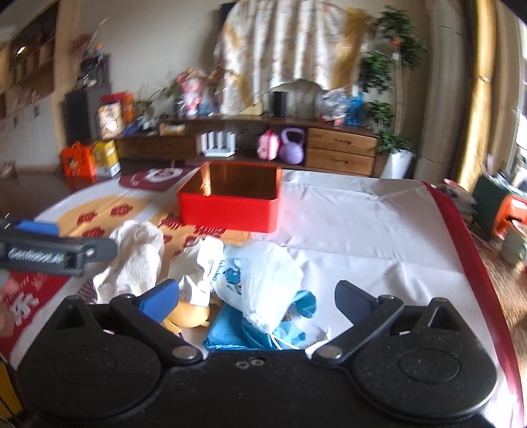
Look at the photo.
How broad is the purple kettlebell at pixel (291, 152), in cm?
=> Roughly 15.0 centimeters
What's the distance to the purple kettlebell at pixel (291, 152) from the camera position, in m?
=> Roughly 1.698 meters
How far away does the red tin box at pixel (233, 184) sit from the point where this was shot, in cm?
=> Roughly 57.5 centimeters
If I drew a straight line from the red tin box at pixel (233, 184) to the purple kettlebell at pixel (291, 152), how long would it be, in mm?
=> Roughly 1237 millimeters
